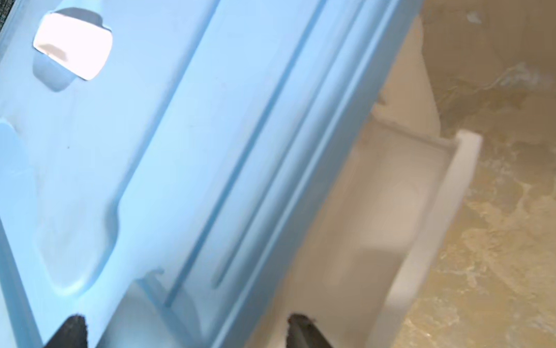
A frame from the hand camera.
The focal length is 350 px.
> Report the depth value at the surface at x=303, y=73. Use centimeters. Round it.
Estimated at 8cm.
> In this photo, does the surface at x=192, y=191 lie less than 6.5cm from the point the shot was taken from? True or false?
False.
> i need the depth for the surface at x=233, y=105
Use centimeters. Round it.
Roughly 9cm.
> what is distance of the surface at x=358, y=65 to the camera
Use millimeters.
About 79mm.
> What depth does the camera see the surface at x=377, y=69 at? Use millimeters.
About 82mm from the camera.
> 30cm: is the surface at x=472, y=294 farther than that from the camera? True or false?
False.
